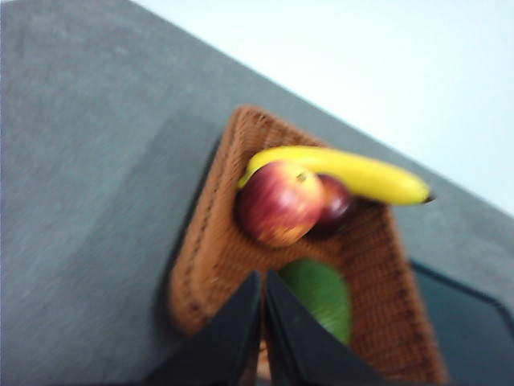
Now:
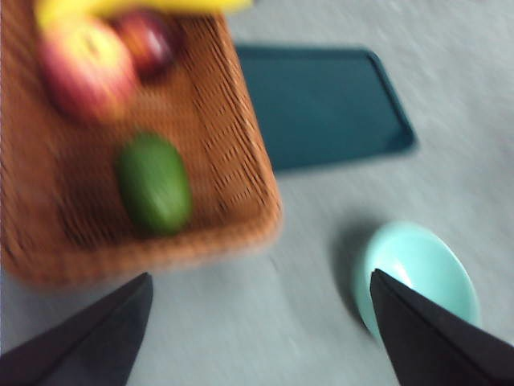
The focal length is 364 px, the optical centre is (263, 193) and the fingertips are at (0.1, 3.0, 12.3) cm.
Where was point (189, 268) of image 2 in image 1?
out of view
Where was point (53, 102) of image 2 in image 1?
[240, 220]
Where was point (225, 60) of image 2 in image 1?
[390, 243]
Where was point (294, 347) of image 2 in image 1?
out of view
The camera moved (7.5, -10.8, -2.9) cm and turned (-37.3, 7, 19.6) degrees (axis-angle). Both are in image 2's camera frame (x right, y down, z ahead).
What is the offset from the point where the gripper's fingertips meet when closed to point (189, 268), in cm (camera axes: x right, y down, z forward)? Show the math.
Match in image 1: out of view, so can't triangulate
Estimated depth ≈ 31.6 cm
Right of the camera = (x - centre x) × depth / focal length = (189 - 263) × 31.6 / 364 = -6.4 cm
Down from the camera = (y - centre y) × depth / focal length = (268 - 193) × 31.6 / 364 = 6.5 cm
From the fingertips = (right, down, depth) - fingertips = (-6.4, 6.5, 31.6) - (0.1, 3.0, 12.3) = (-6.5, 3.5, 19.3) cm
If I closed now, would that point be between the fingertips? no
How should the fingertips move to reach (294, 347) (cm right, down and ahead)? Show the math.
Match in image 1: out of view, so can't triangulate
Estimated depth ≈ 32.4 cm
Right of the camera = (x - centre x) × depth / focal length = (294 - 263) × 32.4 / 364 = 2.8 cm
Down from the camera = (y - centre y) × depth / focal length = (347 - 193) × 32.4 / 364 = 13.7 cm
From the fingertips = (right, down, depth) - fingertips = (2.8, 13.7, 32.4) - (0.1, 3.0, 12.3) = (2.7, 10.7, 20.1) cm
If I closed now, would that point be between the fingertips? no
